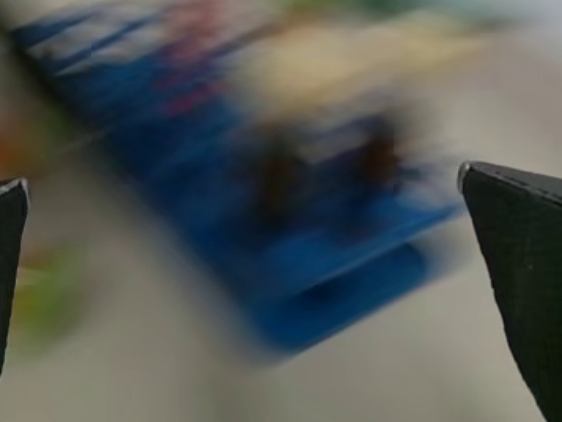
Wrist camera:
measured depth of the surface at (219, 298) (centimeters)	27
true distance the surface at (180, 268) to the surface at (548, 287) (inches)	8
